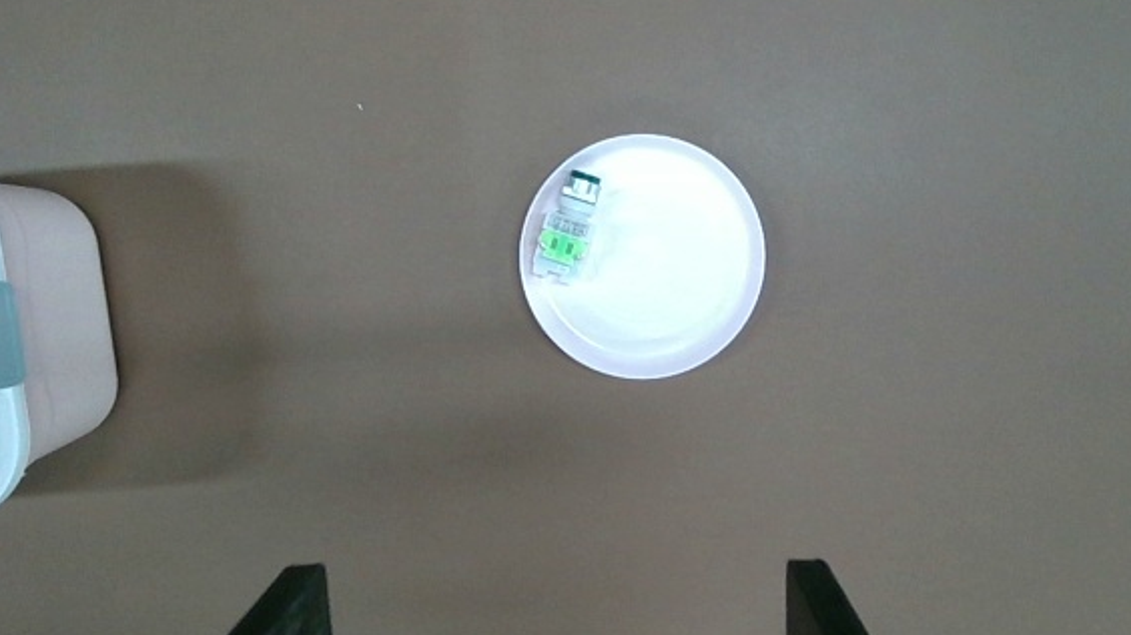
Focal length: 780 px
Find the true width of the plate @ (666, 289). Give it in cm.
about 18.5 cm
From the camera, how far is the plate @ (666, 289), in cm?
about 60.1 cm
